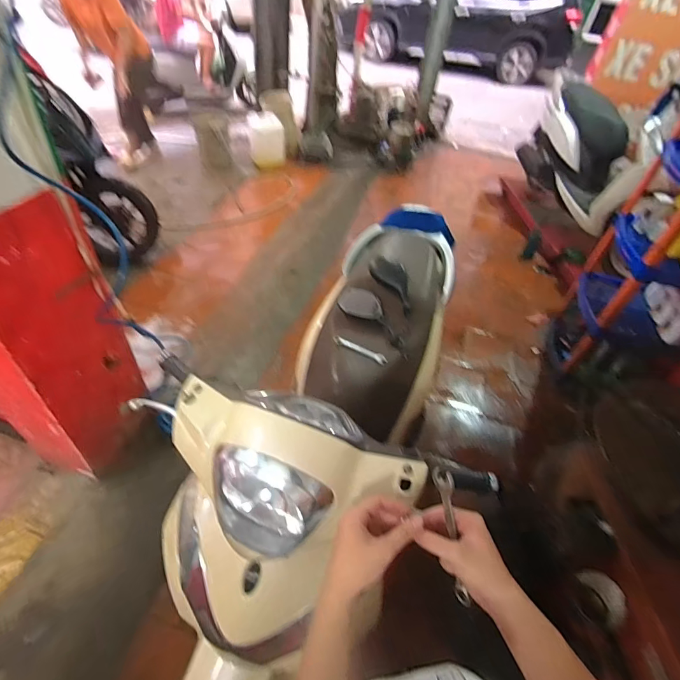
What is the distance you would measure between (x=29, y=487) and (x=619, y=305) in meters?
2.56

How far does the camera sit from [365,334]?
118.0 cm

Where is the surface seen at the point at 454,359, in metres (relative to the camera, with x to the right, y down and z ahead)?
(0.619, 0.105, 2.185)

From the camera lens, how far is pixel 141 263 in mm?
2404

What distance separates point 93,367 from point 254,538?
3.258 ft

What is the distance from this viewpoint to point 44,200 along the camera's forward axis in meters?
0.99

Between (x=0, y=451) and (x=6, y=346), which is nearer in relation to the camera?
(x=6, y=346)

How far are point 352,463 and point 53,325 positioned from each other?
99.8cm

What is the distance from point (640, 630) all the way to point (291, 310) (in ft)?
5.98

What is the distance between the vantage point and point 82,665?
1.21 m

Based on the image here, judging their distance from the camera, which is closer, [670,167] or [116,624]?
[116,624]

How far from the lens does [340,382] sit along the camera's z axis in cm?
111.2

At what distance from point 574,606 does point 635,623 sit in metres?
0.13

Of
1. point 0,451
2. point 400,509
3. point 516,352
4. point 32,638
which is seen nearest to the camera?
point 400,509

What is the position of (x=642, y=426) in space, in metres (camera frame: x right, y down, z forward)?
(0.788, 0.227, 1.058)

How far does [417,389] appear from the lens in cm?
120.0

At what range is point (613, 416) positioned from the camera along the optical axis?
1125 mm

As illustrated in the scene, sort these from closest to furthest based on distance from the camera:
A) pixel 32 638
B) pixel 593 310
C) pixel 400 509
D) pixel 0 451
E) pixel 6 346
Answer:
pixel 400 509, pixel 6 346, pixel 32 638, pixel 0 451, pixel 593 310

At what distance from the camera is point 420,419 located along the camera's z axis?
1.27 m

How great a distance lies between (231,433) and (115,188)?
2310 millimetres

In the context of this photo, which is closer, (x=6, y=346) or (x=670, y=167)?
(x=6, y=346)

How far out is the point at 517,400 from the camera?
202.3 cm

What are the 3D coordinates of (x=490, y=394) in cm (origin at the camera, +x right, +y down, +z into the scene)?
(76.3, 27.6, 205.5)
